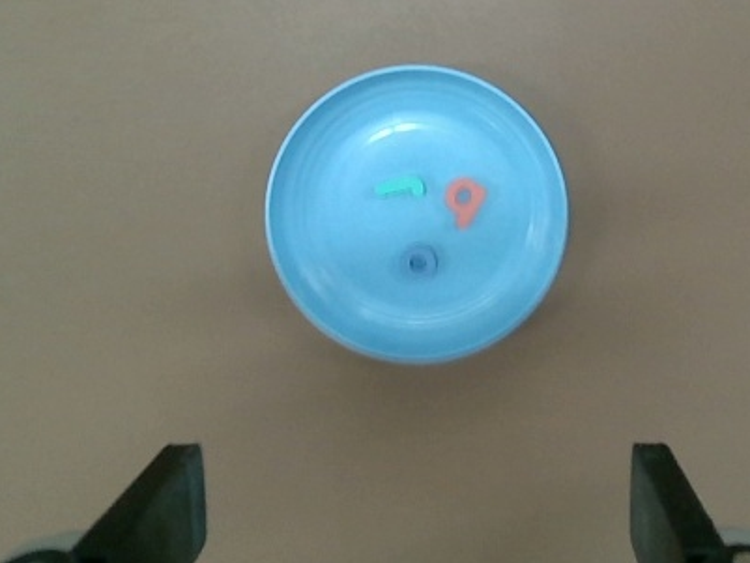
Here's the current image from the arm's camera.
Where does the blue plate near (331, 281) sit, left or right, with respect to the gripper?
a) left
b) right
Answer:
a
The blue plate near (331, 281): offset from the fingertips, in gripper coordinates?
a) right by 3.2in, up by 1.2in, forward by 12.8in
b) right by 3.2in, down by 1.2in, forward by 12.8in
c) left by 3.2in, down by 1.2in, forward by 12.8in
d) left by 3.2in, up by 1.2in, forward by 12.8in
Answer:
c
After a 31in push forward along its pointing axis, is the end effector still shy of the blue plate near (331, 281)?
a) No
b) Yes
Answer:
a
